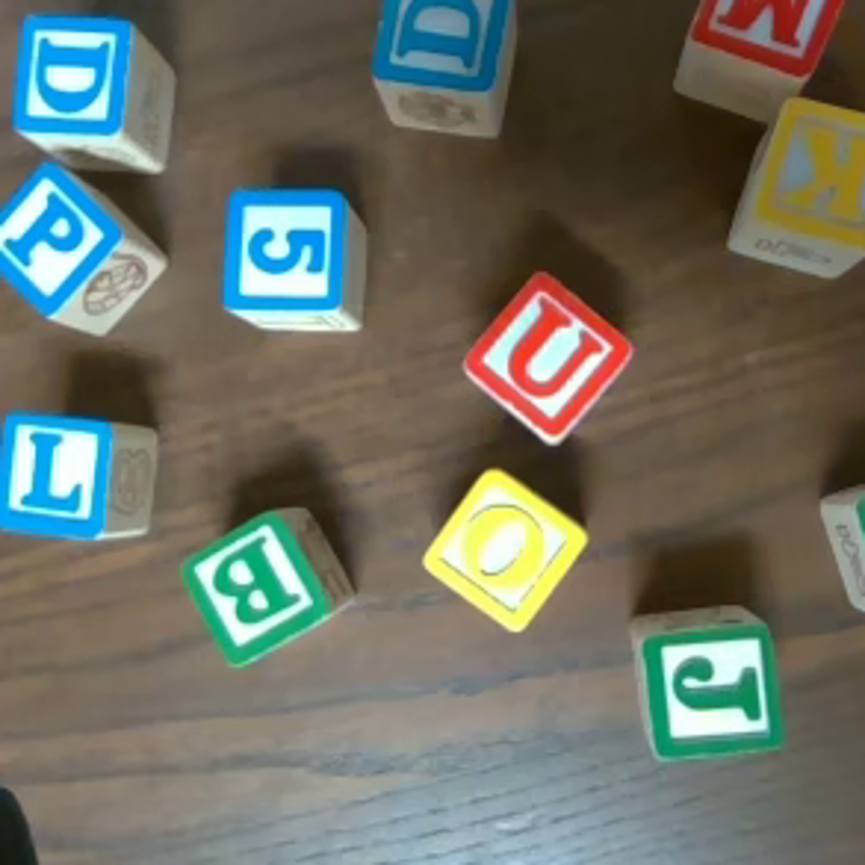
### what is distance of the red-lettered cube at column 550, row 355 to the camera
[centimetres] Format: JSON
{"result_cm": 23.0}

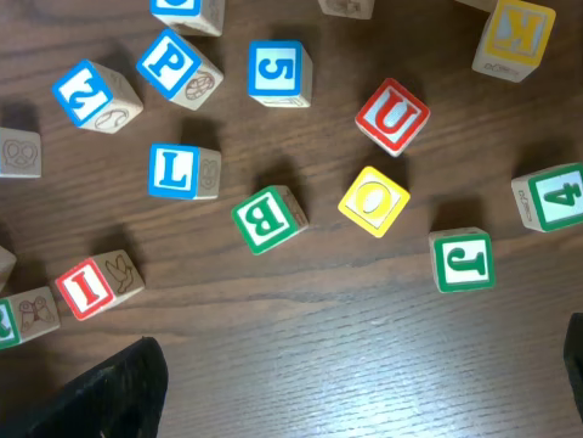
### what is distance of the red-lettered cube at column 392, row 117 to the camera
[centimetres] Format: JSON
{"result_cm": 21.2}

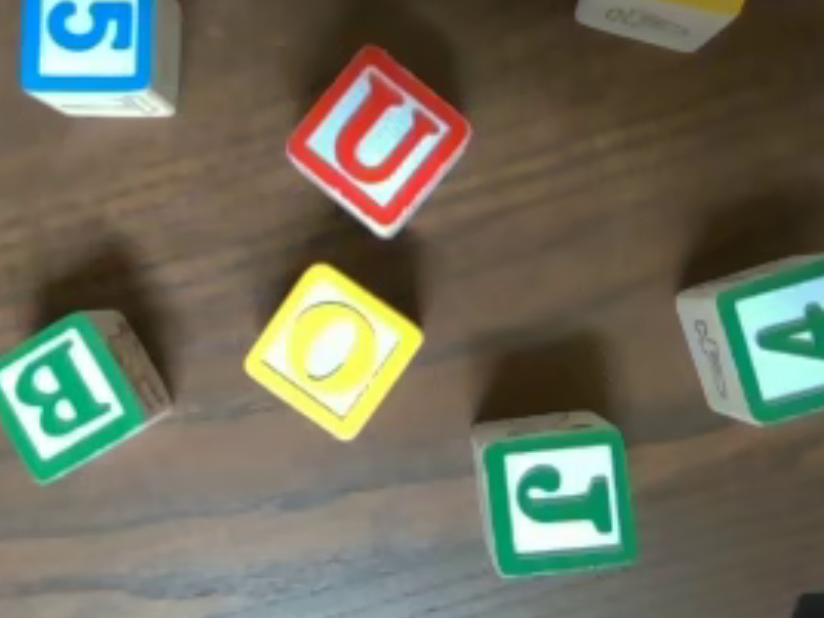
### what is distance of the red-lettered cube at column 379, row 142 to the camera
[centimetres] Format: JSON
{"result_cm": 21.8}

